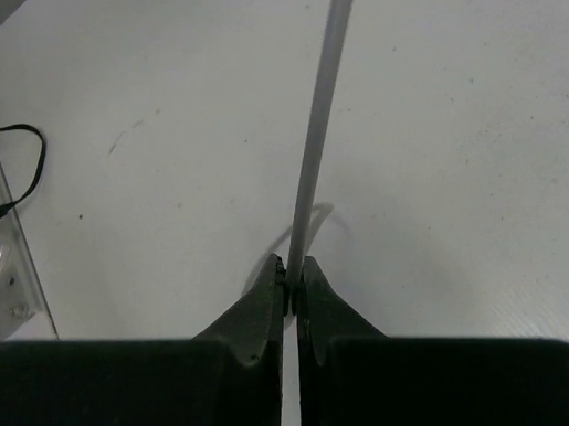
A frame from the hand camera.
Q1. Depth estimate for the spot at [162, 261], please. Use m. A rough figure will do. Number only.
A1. 0.33

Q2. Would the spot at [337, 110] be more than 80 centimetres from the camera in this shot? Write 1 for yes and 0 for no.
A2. 0

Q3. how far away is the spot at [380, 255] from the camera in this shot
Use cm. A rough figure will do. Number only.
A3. 27

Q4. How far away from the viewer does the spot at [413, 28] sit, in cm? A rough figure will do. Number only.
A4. 30

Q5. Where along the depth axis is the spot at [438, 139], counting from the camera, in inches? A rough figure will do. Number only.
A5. 11

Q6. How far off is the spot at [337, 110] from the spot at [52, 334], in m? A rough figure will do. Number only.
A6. 0.28

